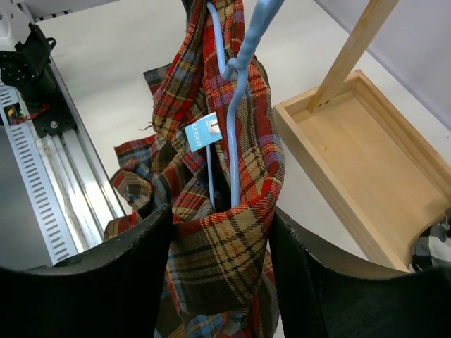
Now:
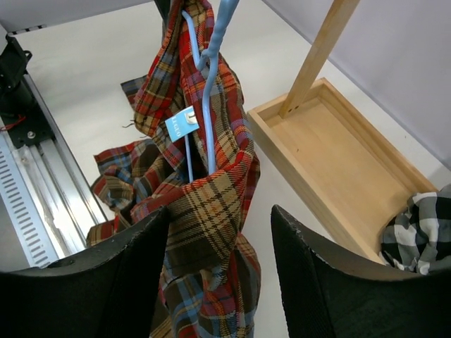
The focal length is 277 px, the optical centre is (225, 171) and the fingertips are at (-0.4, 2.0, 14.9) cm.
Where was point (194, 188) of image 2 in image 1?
[212, 223]
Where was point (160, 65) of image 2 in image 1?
[181, 63]
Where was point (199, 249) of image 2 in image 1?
[216, 291]
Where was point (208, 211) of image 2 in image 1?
[227, 251]
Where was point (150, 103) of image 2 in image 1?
[169, 104]
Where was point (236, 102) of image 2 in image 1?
[265, 111]
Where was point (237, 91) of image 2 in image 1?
[266, 97]
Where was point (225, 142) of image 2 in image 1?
[251, 161]
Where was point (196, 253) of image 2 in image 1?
[214, 295]
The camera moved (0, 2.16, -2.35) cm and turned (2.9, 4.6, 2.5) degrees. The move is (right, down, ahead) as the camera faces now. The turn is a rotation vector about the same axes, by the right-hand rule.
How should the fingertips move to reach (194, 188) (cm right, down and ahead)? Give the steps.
Match in image 1: (212, 223)
Lens distortion: small
With the camera's turn undone = (212, 223) rotated by (-2.9, -4.6, -2.5) degrees = (192, 239)
Parallax in y = 239 − 188 = 51 px
Pixels from centre = 239 − 171 = 68 px
Depth = (focal length × move down − pixels from centre × move ahead) / parallax = (277 × 2.16 − 68 × (-2.35)) / 51 = (598.32 − (-159.8)) / 51 = 758.12 / 51 = 14.9 cm
Right of the camera = (x − centre x) × depth / focal length = (194 − 225) × 14.9 / 277 = -1.7 cm
Down from the camera = (y − centre y) × depth / focal length = (188 − 171) × 14.9 / 277 = 0.9 cm
Offset = (right, down, depth) − fingertips = (-1.7, 0.9, 14.9) − (-0.4, 2.0, 14.9) = (-1.3, -1.1, 0.0) cm
Between the fingers? maybe
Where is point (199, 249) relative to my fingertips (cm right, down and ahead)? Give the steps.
Match in image 1: (216, 291)
Lens distortion: small
With the camera's turn undone = (216, 291) rotated by (-2.9, -4.6, -2.5) degrees = (199, 310)
Parallax in y = 310 − 249 = 61 px
Pixels from centre = 310 − 171 = 139 px
Depth = (focal length × move down − pixels from centre × move ahead) / parallax = (277 × 2.16 − 139 × (-2.35)) / 61 = (598.32 − (-326.65)) / 61 = 924.97 / 61 = 15.2 cm
Right of the camera = (x − centre x) × depth / focal length = (199 − 225) × 15.2 / 277 = -1.4 cm
Down from the camera = (y − centre y) × depth / focal length = (249 − 171) × 15.2 / 277 = 4.3 cm
Offset = (right, down, depth) − fingertips = (-1.4, 4.3, 15.2) − (-0.4, 2.0, 14.9) = (-1.0, 2.3, 0.3) cm
Between the fingers? maybe
